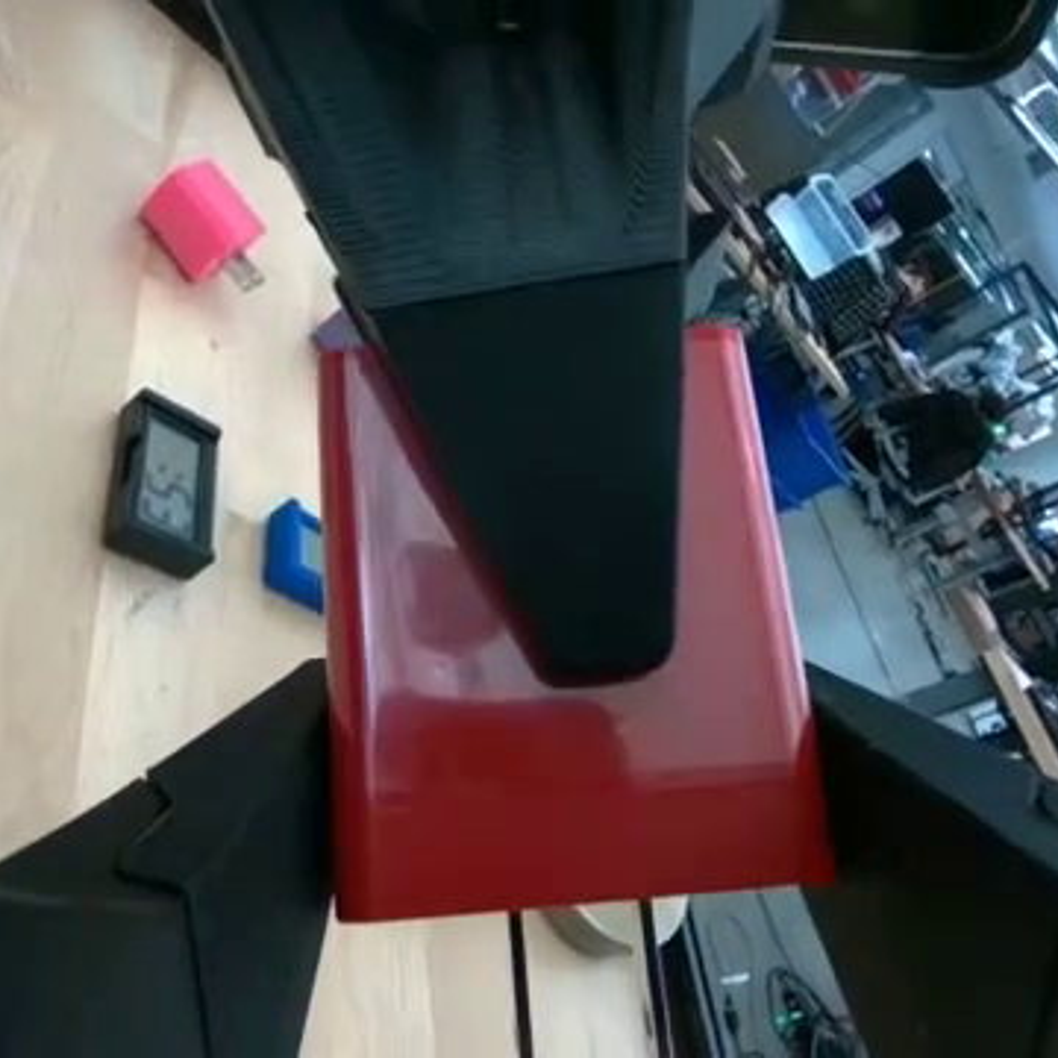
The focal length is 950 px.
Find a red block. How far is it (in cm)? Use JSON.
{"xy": [533, 794], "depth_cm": 8.4}
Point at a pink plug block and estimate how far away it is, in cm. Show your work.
Location: (201, 218)
Edge pixels: (174, 259), (243, 204)
Apparent size = sqrt((243 - 174)^2 + (259 - 204)^2) = 88 px
Real size ≈ 3.8 cm
Distance = focal length * real size / apparent size = 950 * 3.8 / 88 = 41.0 cm
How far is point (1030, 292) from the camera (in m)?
5.187
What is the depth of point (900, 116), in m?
5.229
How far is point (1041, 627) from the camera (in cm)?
488.3
